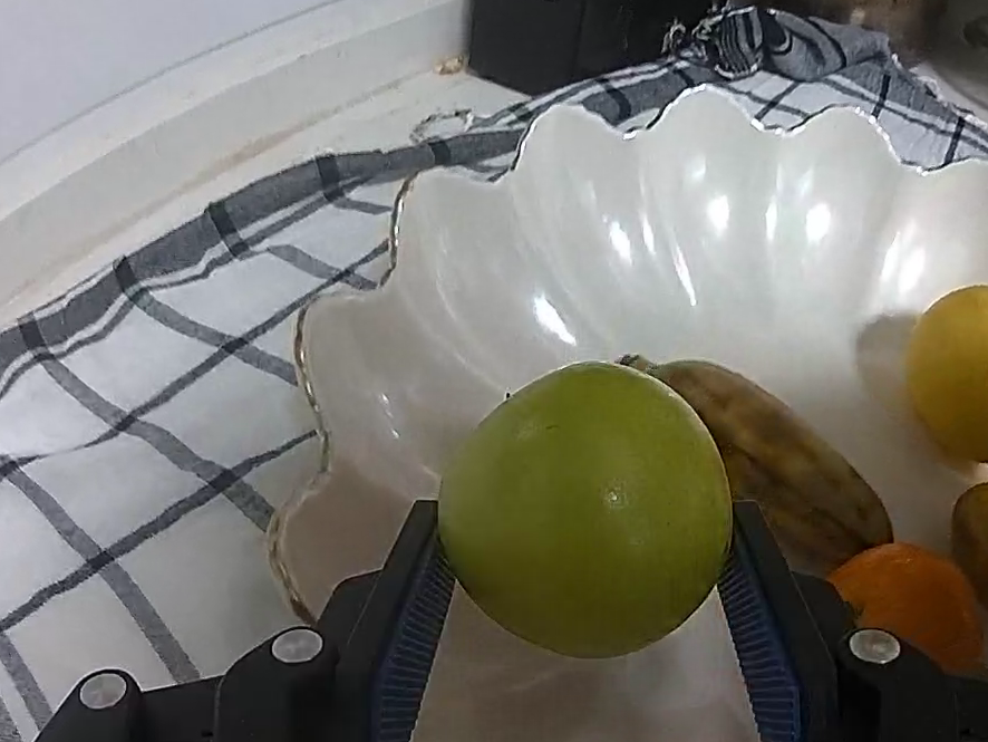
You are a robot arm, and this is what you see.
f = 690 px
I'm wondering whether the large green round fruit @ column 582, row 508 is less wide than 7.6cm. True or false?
true
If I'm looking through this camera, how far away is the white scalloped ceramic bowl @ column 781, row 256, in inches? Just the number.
10.4
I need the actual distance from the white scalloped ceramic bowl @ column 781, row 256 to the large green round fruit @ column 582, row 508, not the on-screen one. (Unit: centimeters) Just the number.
19.8
